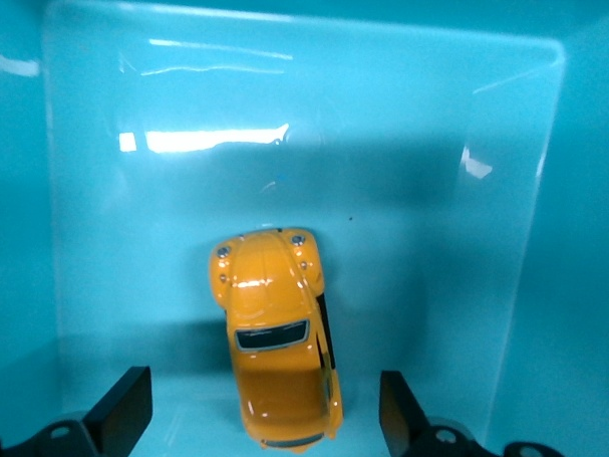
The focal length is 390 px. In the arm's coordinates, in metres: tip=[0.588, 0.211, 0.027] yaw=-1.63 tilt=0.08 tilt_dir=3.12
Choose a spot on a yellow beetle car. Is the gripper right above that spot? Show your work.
Yellow beetle car: pixel (266, 276)
Where the gripper would land: (266, 392)
Gap right in the picture ≈ 0.001 m
Gap up in the picture ≈ 0.050 m
Picture right, in the arm's axes = (cos(yaw), sin(yaw)) = (cos(-1.63), sin(-1.63)) = (-0.059, -0.998)
Picture up, in the arm's axes = (-sin(yaw), cos(yaw)) = (0.998, -0.059)
Move = gap right · picture right + gap up · picture up = 0.001 · (-0.059, -0.998) + 0.050 · (0.998, -0.059) = (0.050, -0.004) m
New position = tip + move = (0.588, 0.211) + (0.050, -0.004) = (0.638, 0.207) m
Length of the move = √(0.050² + (-0.004)²) = 0.050 m
Lined up (within 0.02 m)? 0.050 ≥ 0.02, so no
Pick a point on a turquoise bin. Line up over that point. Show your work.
Turquoise bin: pixel (429, 133)
Where the gripper would land: (266, 392)
Gap right in the picture ≈ 0.074 m
Gap up in the picture ≈ 0.109 m
Picture right, in the arm's axes = (cos(yaw), sin(yaw)) = (cos(-1.63), sin(-1.63)) = (-0.059, -0.998)
Picture up, in the arm's axes = (-sin(yaw), cos(yaw)) = (0.998, -0.059)
Move = gap right · picture right + gap up · picture up = 0.074 · (-0.059, -0.998) + 0.109 · (0.998, -0.059) = (0.104, -0.080) m
New position = tip + move = (0.588, 0.211) + (0.104, -0.080) = (0.692, 0.131) m
Length of the move = √(0.104² + (-0.080)²) = 0.131 m
Already lined up (within 0.02 m)? 0.131 ≥ 0.02, so no
